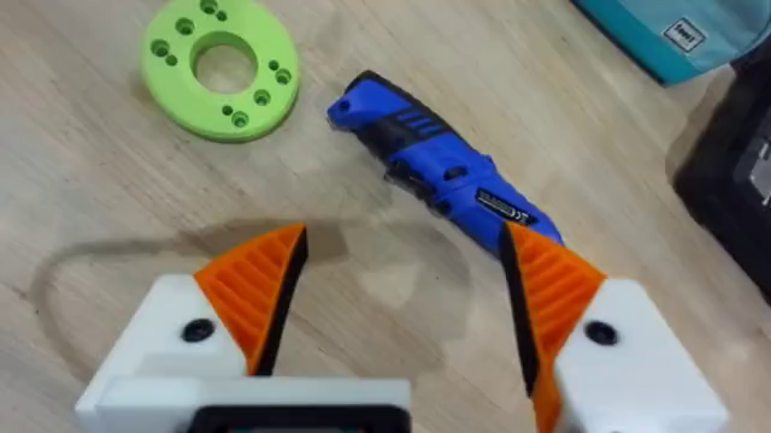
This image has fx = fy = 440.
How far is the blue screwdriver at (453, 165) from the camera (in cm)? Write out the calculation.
Physical size ~ 4.9 cm
Edges: (424, 202), (469, 146)
Size in pixels = sqrt((469 - 424)**2 + (202 - 146)**2) = 72 px
Depth = focal length * physical size / size in pixels = 440 * 4.9 / 72 = 29.9 cm
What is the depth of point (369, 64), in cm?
31.3
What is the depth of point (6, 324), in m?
0.239
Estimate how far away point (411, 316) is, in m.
0.319
